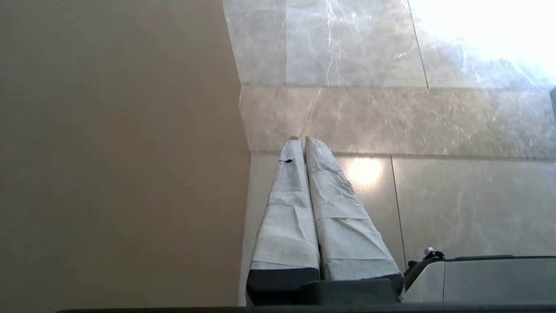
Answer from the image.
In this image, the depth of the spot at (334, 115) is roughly 883 millimetres.
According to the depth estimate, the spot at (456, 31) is 1024 millimetres from the camera.
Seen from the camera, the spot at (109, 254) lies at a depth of 209 millimetres.
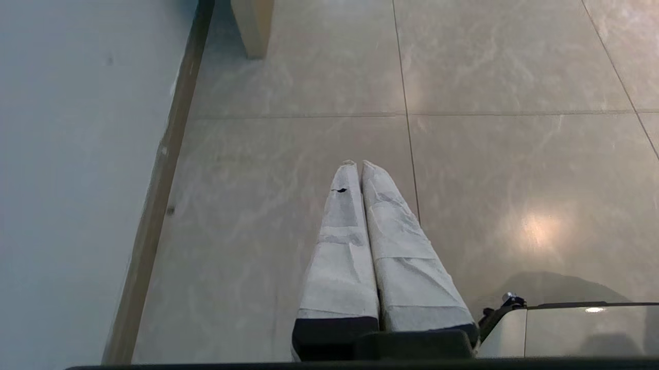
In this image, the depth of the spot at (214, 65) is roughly 1011 millimetres.
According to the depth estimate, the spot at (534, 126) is 886 millimetres from the camera.
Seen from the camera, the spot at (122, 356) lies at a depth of 640 millimetres.
